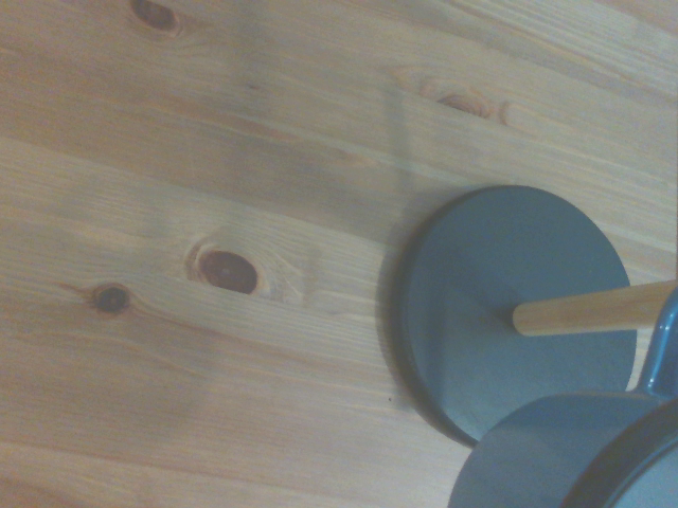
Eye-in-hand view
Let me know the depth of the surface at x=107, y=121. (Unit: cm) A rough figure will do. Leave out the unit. 33
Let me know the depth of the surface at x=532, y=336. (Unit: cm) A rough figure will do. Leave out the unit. 36
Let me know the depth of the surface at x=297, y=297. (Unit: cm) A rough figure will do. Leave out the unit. 35
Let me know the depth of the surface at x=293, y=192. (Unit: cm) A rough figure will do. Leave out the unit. 35
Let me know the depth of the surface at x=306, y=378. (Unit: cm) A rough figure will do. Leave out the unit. 34
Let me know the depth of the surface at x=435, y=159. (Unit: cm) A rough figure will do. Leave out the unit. 38
